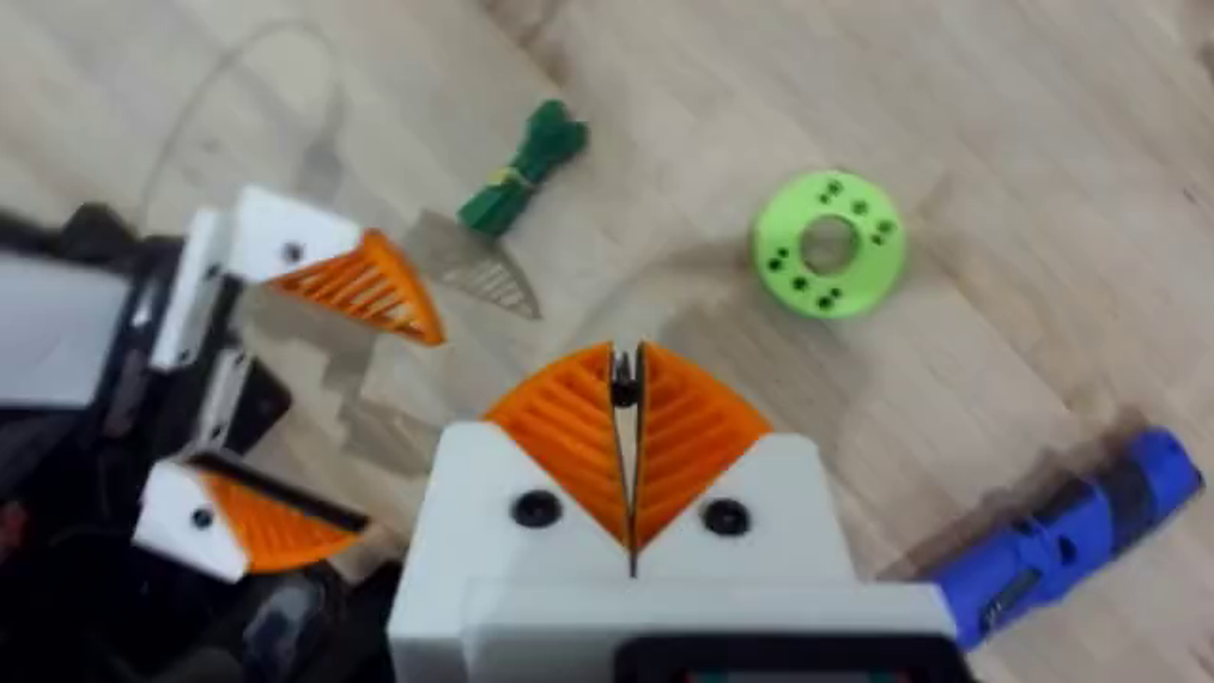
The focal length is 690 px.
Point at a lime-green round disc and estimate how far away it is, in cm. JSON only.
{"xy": [831, 192], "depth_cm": 42.7}
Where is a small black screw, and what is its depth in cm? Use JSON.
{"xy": [537, 505], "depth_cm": 13.8}
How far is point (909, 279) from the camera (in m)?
0.438
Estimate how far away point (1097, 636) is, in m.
0.449
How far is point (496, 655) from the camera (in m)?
0.103
